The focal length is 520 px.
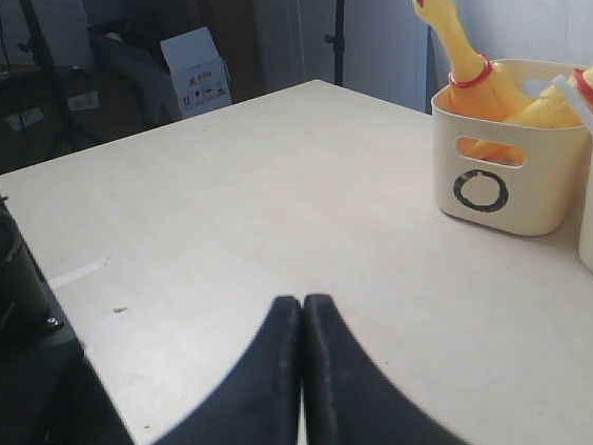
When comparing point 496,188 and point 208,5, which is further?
point 208,5

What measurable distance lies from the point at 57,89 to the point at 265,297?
1.390 metres

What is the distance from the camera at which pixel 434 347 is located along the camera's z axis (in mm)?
484

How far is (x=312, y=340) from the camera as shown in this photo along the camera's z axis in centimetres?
9.6

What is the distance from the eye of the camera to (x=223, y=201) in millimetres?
748

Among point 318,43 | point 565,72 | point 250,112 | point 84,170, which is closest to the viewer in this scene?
point 565,72

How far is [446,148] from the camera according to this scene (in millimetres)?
628

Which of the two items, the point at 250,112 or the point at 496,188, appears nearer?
the point at 496,188

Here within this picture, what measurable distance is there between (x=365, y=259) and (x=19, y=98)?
1.650 meters

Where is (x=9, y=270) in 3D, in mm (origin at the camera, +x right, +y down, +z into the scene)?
(-260, 43, 481)

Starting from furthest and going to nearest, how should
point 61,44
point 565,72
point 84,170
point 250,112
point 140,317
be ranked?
point 61,44, point 250,112, point 84,170, point 565,72, point 140,317

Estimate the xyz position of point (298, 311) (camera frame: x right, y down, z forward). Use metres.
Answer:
(0.000, 0.018, 0.107)

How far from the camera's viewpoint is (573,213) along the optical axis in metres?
0.625

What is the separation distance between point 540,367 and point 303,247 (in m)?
0.286

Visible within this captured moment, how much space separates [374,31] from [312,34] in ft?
1.300

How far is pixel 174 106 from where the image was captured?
1.816 metres

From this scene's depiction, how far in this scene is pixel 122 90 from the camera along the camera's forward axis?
1.986m

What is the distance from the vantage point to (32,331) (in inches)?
20.51

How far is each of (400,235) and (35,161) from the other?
1.680m

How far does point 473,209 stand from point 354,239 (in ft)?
0.491

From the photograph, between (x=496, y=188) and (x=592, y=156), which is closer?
(x=592, y=156)

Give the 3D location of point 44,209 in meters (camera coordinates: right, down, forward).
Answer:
(-0.370, -0.019, 0.773)

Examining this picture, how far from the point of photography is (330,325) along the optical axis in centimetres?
10.0
